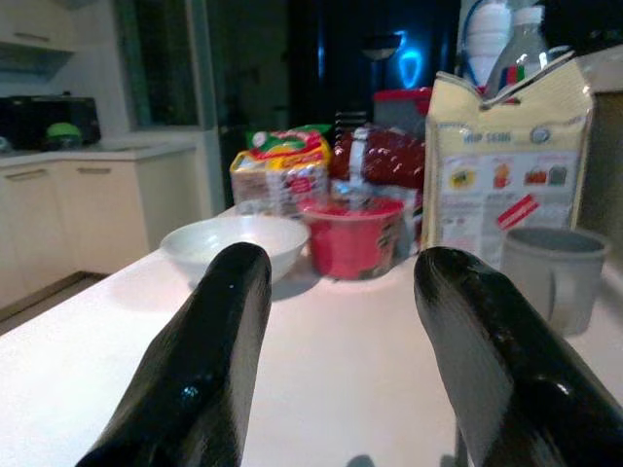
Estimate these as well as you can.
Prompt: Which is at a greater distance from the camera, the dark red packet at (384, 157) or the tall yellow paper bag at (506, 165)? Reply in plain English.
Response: That would be the dark red packet.

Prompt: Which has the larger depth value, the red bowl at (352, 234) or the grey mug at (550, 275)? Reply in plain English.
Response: The red bowl.

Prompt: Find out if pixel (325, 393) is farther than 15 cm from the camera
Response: Yep.

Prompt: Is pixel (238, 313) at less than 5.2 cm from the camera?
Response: Nope.

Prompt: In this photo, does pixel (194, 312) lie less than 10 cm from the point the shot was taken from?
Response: Yep.

